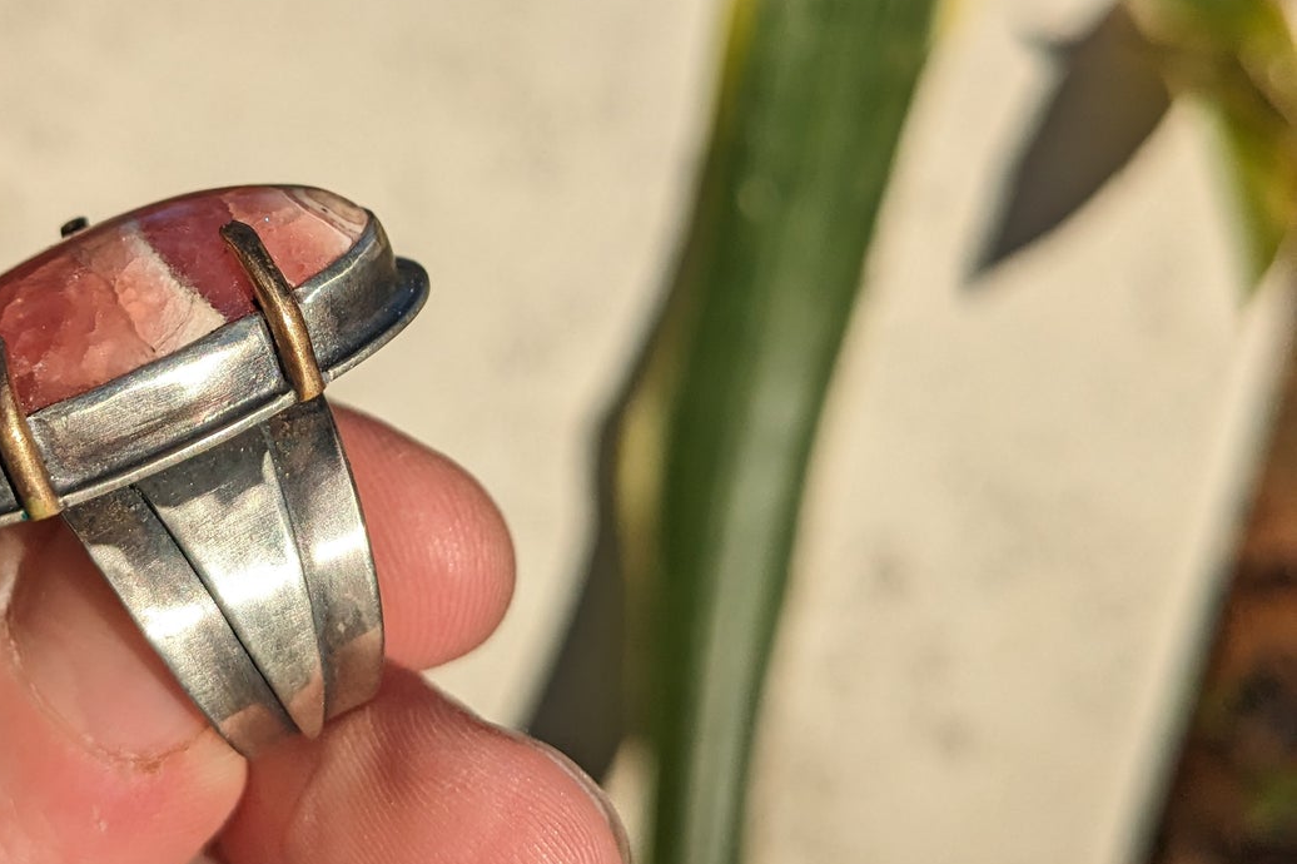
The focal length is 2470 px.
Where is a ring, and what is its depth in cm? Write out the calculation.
Location: (177, 435)
Edge pixels: (50, 247), (359, 705)
Span in pixels = √((359 − 50)² + (705 − 247)²) = 552 px
Real span ≈ 2.9 cm
Distance from the camera = focal length × real span ÷ span in pixels = 2470 × 2.9 ÷ 552 = 13.0 cm
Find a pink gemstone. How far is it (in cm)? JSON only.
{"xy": [112, 299], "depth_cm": 12.7}
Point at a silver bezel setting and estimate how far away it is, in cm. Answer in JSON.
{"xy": [157, 403], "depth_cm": 12.3}
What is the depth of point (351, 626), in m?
0.133
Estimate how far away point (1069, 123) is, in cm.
18.9
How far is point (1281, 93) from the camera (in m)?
0.173
